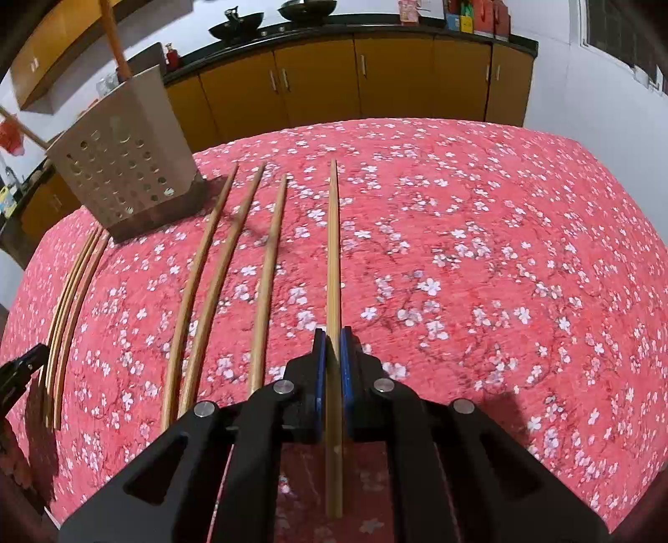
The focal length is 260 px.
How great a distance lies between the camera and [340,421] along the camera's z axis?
0.335ft

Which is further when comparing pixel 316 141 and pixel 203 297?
pixel 316 141

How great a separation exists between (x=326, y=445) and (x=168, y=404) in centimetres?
9.1

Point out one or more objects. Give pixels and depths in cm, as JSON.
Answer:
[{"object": "beige perforated holder", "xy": [125, 166], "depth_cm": 15.2}]

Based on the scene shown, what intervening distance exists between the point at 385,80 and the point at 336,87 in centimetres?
25.6

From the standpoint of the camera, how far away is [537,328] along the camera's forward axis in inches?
4.48

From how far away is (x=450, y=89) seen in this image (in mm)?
1045

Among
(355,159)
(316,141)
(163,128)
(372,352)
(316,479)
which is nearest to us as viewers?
(316,479)

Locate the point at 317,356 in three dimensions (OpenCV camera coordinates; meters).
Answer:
(-0.006, 0.033, 0.098)

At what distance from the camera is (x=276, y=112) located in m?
1.10

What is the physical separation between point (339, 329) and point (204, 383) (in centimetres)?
8.1

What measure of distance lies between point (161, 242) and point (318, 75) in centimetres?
119.1

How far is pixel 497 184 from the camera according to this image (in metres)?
0.20

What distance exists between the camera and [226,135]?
1.15m

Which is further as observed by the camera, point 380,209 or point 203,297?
point 380,209

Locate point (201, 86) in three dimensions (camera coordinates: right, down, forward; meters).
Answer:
(-0.639, -0.894, 0.883)

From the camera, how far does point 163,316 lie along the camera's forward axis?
5.86 inches

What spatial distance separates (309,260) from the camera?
16.2cm
